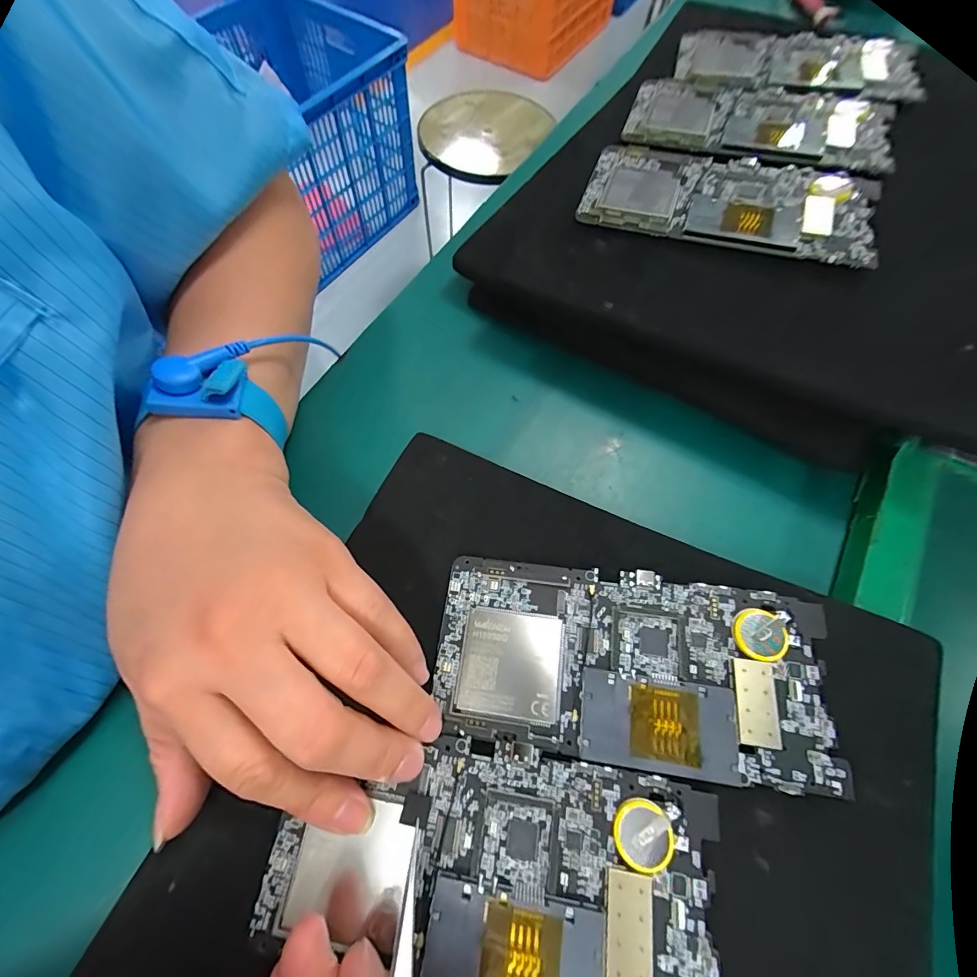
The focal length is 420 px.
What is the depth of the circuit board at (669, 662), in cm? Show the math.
Endpoints: (437, 654), (834, 723)
Real size ≈ 16.6 cm
Apparent size = √((834 - 437)² + (723 - 654)²) = 403 px
Depth = focal length · real size / apparent size = 420 · 16.6 / 403 = 17.3 cm
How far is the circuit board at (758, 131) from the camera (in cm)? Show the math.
Endpoints: (631, 107), (890, 140)
Real size ≈ 16.3 cm
Apparent size = √((890 - 631)² + (140 - 107)²) = 261 px
Depth = focal length · real size / apparent size = 420 · 16.3 / 261 = 26.2 cm
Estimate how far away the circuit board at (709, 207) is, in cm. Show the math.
Endpoints: (588, 180), (873, 226)
Real size ≈ 16.4 cm
Apparent size = √((873 - 588)² + (226 - 180)²) = 289 px
Depth = focal length · real size / apparent size = 420 · 16.4 / 289 = 23.8 cm
